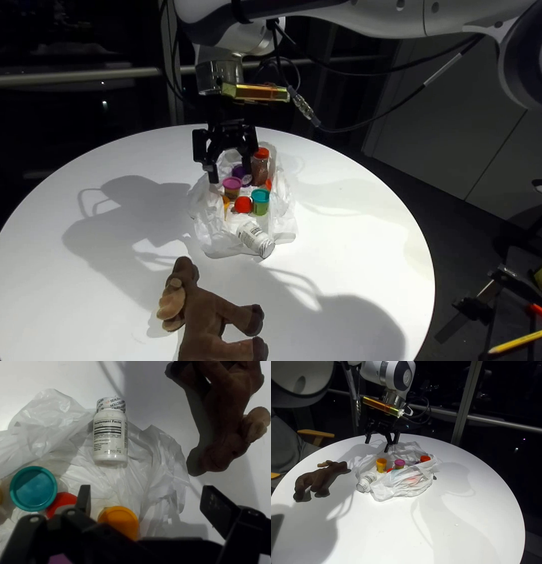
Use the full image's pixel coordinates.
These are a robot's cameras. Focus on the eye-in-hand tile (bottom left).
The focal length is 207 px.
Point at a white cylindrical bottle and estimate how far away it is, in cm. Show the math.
Pixel: (110, 437)
Opposite edges: (93, 431), (128, 431)
Span in the image = 128 − 93 = 35 px
Actual span ≈ 4.4 cm
Depth = focal length × actual span ÷ span in the image = 207 × 4.4 ÷ 35 = 26.0 cm
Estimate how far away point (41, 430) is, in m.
0.216
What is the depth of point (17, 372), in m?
0.293
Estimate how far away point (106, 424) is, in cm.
25.8
